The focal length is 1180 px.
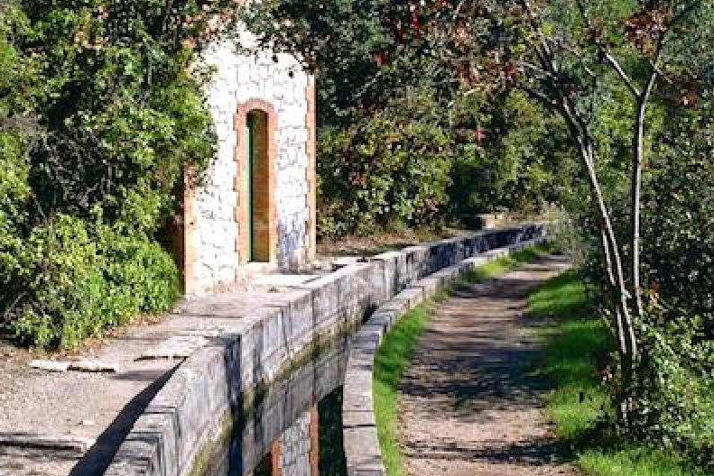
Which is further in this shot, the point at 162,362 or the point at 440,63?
the point at 162,362

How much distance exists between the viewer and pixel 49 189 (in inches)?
508

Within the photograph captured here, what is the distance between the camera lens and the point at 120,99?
42.0 ft

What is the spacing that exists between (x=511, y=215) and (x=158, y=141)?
18.8 metres

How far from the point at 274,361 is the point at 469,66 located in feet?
19.3

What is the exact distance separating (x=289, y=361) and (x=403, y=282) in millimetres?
5870

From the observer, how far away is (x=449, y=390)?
11.2 meters

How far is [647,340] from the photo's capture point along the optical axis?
325 inches

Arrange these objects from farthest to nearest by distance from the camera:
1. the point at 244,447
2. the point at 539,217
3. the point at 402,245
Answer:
1. the point at 539,217
2. the point at 402,245
3. the point at 244,447

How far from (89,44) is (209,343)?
12.6 ft

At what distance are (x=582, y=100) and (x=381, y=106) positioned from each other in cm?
1867

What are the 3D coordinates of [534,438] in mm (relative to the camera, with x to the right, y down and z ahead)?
(1328, 1511, 9062)

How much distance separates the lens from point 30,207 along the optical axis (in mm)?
12666

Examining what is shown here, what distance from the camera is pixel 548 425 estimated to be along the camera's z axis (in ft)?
31.0

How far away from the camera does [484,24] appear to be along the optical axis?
9.04m

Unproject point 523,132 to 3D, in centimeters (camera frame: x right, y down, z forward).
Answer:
(400, -257, 2922)

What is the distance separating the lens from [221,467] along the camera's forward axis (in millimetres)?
10315

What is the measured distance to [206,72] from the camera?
1486 cm

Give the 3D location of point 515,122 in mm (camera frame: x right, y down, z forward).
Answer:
(3343, -2460, 25511)

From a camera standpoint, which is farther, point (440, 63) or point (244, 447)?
point (244, 447)

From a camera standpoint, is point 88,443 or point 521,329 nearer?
point 88,443

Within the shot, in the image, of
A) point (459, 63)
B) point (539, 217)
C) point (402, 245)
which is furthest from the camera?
point (539, 217)

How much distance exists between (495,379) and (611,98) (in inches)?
618
